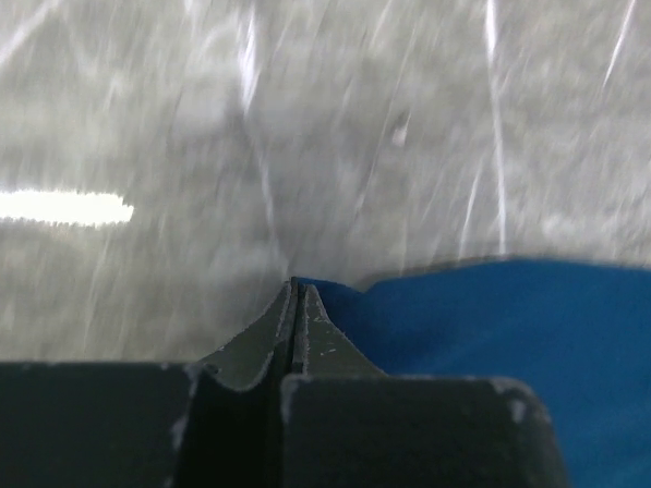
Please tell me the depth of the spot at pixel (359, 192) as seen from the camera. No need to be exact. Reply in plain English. Seen from the camera, the spot at pixel (359, 192) lies at a depth of 16 cm.
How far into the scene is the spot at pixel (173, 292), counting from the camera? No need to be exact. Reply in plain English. Looking through the camera, the spot at pixel (173, 292) is about 14 cm away.
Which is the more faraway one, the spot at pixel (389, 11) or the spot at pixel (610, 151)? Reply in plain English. Comparing the spot at pixel (389, 11) with the spot at pixel (610, 151), the object at greater depth is the spot at pixel (610, 151).
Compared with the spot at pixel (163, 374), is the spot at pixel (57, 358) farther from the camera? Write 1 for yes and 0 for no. 1
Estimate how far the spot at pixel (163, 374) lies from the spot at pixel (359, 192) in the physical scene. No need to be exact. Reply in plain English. The direct distance between the spot at pixel (359, 192) and the spot at pixel (163, 374) works out to 13 cm.
